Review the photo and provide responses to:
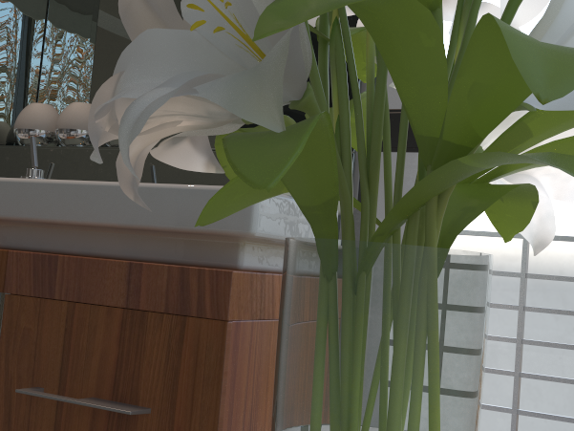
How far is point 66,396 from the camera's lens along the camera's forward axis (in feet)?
5.09

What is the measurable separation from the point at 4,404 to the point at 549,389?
2.81 metres

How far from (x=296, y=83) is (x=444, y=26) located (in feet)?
12.3

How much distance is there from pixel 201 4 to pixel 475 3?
7.2 inches

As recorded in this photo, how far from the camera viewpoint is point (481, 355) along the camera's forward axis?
54 cm

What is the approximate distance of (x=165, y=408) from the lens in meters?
1.45

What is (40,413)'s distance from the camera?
1576mm

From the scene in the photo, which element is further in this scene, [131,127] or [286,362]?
[286,362]

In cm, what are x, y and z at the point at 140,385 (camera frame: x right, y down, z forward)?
(-25, 29, 148)

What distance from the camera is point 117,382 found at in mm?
1500

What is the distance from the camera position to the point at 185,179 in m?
2.04

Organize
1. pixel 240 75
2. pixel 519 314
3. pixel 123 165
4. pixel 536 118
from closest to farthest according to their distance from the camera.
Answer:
1. pixel 240 75
2. pixel 536 118
3. pixel 123 165
4. pixel 519 314

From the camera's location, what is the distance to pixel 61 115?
90.3 inches

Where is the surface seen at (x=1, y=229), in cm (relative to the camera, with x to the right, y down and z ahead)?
(-61, 3, 182)

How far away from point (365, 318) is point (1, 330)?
129cm

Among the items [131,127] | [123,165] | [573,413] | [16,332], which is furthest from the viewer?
[573,413]

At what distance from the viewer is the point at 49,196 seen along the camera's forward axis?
1.70 m

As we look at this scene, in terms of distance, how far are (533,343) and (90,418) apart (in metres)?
5.97

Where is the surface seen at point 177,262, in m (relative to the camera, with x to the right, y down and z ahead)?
(-0.21, 0.09, 1.60)

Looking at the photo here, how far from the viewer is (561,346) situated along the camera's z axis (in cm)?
675

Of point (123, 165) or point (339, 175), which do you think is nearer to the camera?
point (339, 175)

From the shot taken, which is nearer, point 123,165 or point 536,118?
point 536,118

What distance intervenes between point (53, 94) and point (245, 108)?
7.42 ft
